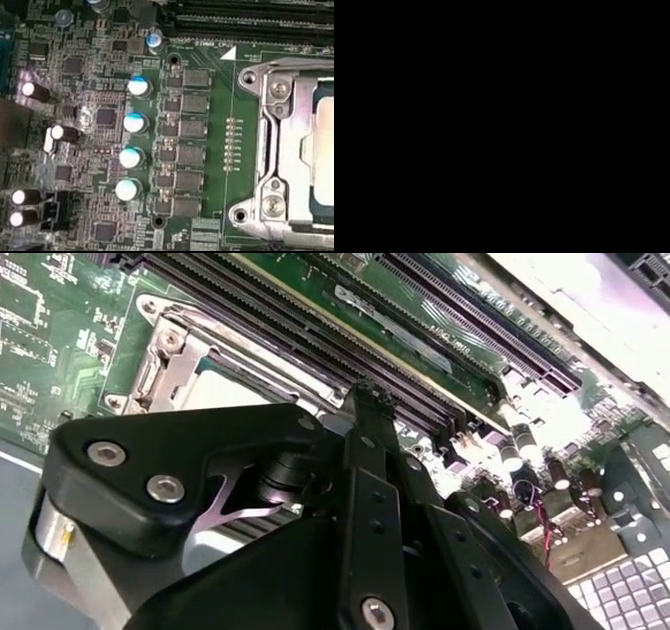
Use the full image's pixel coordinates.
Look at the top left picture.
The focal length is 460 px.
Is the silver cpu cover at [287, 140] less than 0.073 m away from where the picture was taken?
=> No
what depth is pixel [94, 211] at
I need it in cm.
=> Approx. 19.2 cm
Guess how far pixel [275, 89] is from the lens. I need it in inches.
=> Approx. 7.1 in
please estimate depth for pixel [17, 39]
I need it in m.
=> Approx. 0.205 m
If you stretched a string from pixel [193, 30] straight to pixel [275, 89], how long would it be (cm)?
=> Approx. 4.2 cm
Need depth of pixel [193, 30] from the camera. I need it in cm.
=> Approx. 19.0 cm
